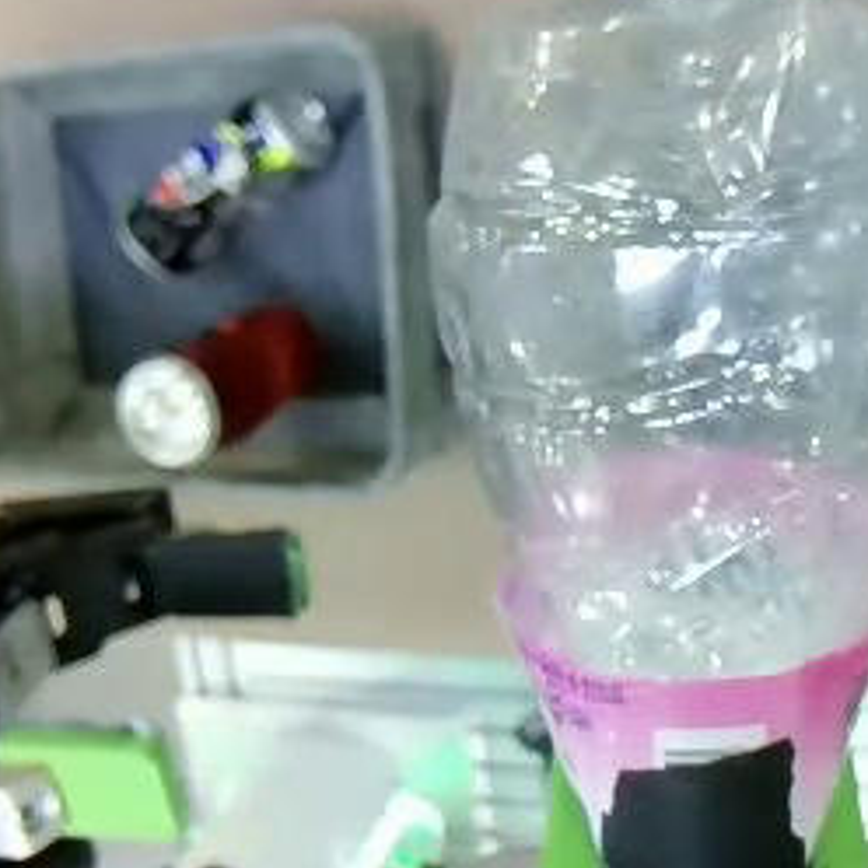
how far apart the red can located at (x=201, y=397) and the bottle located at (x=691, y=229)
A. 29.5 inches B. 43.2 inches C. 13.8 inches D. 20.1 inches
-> D
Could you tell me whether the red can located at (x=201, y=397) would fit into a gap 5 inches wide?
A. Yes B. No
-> A
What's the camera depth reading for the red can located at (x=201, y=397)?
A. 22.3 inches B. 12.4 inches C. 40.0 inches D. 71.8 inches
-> A
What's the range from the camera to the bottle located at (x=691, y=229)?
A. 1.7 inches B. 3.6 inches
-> B
